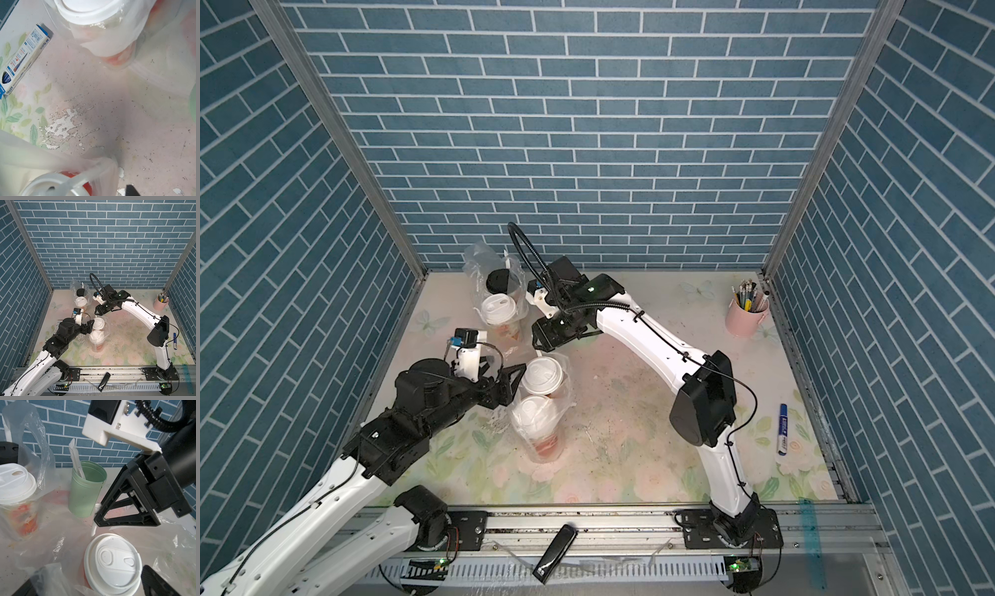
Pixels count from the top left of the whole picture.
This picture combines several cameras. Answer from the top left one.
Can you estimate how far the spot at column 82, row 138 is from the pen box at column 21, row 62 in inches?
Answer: 9.4 inches
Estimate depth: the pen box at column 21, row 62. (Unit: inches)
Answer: 14.0 inches
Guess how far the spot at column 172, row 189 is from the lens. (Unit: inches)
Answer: 9.7 inches
